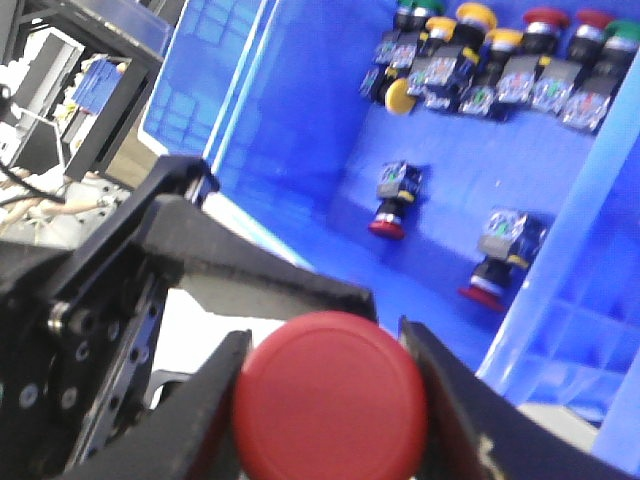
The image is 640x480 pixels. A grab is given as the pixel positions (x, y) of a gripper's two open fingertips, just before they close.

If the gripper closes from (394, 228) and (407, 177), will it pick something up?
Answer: No

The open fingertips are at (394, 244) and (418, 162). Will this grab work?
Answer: Yes

